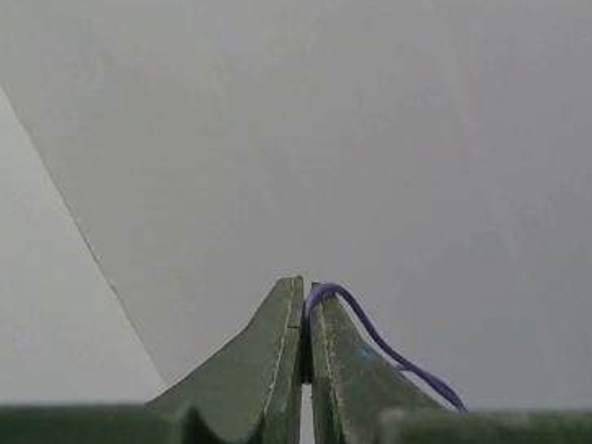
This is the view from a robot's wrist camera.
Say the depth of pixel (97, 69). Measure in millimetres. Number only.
589
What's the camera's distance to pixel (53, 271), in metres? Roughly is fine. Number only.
0.59
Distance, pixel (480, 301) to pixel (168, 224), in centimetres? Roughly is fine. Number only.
31
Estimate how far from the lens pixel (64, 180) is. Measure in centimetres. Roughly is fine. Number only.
64
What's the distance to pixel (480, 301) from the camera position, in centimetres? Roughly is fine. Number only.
59
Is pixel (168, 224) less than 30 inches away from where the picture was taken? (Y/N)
Y.
